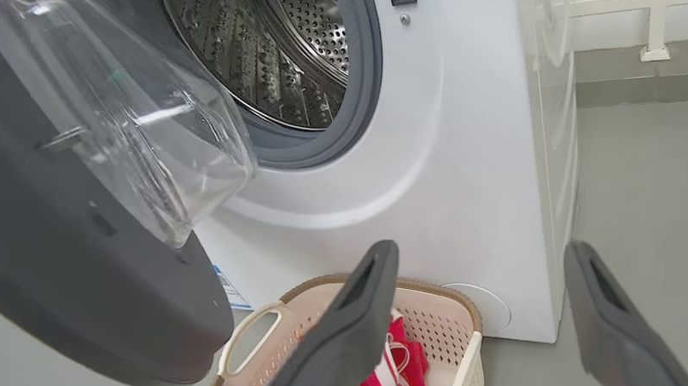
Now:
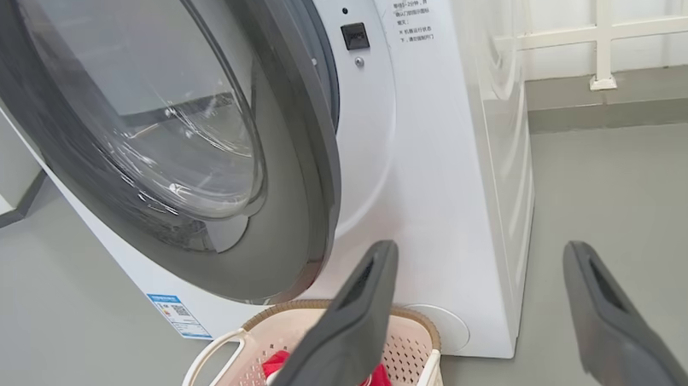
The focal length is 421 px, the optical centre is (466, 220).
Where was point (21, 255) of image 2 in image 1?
hidden
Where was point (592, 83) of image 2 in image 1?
[643, 54]
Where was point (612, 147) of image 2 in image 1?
[663, 123]
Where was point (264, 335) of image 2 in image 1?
[301, 308]
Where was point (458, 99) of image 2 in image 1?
[514, 60]
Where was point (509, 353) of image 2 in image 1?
[551, 337]
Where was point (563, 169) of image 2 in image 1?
[609, 145]
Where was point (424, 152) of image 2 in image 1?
[473, 120]
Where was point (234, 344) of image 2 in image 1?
[273, 316]
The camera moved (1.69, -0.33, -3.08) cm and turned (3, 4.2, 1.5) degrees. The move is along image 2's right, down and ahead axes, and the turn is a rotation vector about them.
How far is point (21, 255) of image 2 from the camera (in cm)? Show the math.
Same point in image 1: hidden, so can't triangulate
Depth by eye ≈ 119.9 cm
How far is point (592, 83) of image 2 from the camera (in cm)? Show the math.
Same point in image 1: (643, 54)
Lens distortion: small
Corrected for the turn = (643, 54) rotated by (-3, -4.2, -1.5) degrees = (601, 79)
Parallax in x = 601 - 592 = 9 px, too small to triangulate
Depth by eye ≈ 124.6 cm
